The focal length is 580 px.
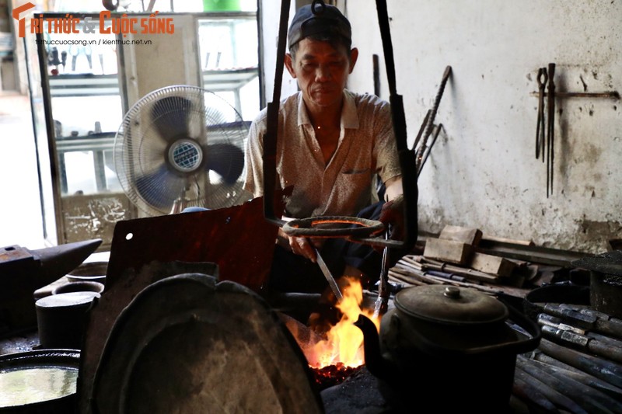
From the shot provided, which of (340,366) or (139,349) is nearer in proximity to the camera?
(139,349)

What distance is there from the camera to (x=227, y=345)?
1662 millimetres

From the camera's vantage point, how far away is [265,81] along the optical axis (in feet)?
23.1

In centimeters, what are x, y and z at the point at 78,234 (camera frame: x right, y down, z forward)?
(-258, 31, 641)

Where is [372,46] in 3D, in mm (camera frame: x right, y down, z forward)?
(673, -1774, 6387)

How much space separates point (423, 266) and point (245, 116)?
309cm

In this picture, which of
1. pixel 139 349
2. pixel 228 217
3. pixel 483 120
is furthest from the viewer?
pixel 483 120

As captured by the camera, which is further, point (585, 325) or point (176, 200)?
point (176, 200)

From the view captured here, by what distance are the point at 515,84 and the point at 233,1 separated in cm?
345

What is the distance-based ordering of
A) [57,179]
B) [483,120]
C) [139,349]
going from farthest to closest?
[57,179], [483,120], [139,349]

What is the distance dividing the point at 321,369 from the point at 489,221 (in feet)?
11.0

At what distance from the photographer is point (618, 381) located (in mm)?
2422

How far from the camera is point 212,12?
257 inches

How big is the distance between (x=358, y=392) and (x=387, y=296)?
69 cm

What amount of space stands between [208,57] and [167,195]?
2456mm

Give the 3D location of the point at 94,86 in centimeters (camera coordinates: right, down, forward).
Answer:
(-234, -130, 626)

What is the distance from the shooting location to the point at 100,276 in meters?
3.95

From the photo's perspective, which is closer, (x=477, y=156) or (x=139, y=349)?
(x=139, y=349)

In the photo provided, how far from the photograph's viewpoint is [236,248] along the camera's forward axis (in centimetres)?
261

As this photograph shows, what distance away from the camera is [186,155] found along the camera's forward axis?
15.6 feet

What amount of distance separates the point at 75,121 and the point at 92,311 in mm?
4619

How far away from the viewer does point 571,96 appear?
4.54m

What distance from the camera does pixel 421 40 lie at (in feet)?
19.0
